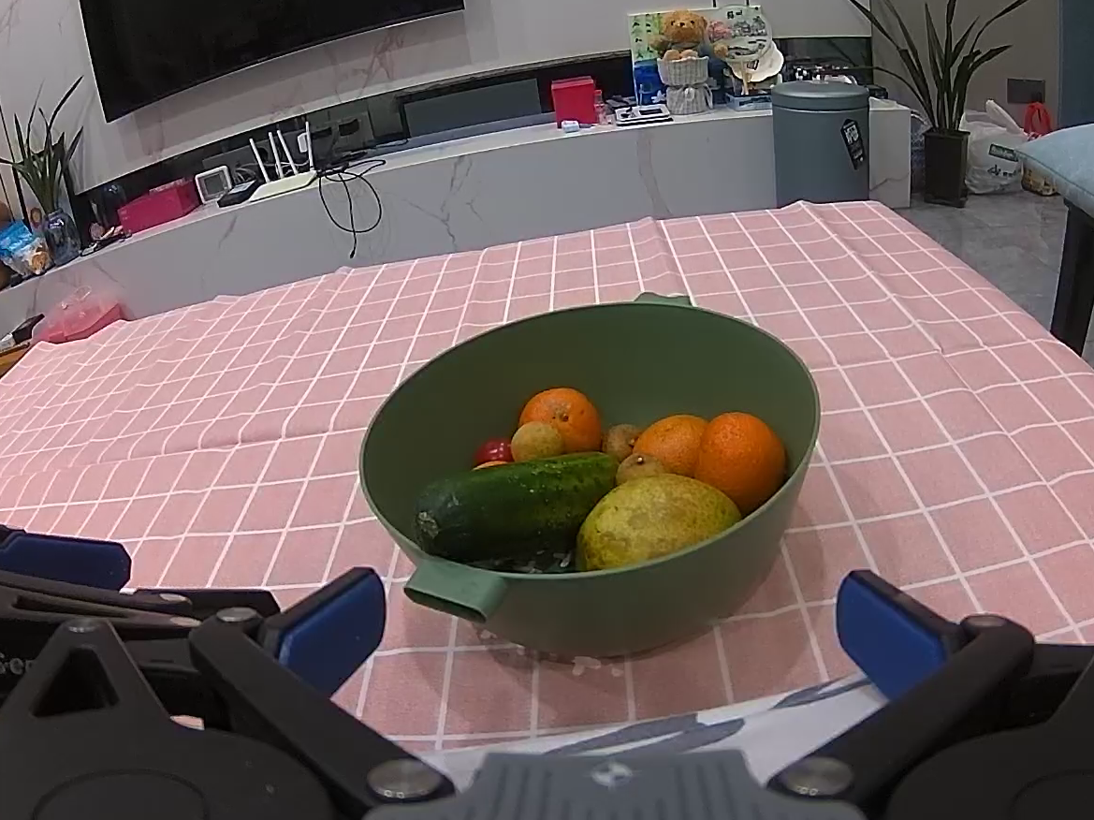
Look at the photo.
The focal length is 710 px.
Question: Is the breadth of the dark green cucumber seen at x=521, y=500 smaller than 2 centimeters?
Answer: no

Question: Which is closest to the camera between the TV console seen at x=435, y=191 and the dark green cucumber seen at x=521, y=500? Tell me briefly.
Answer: The nearer one is the dark green cucumber.

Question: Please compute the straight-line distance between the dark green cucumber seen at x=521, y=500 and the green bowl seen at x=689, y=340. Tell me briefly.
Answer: It comes to 13.8 centimeters.

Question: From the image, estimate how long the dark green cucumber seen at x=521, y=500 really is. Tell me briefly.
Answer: That's around 8.0 centimeters.

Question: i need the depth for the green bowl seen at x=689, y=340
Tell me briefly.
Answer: Around 37.1 centimeters.

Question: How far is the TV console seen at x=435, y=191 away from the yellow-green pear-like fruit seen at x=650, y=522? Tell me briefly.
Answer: About 170.3 centimeters apart.

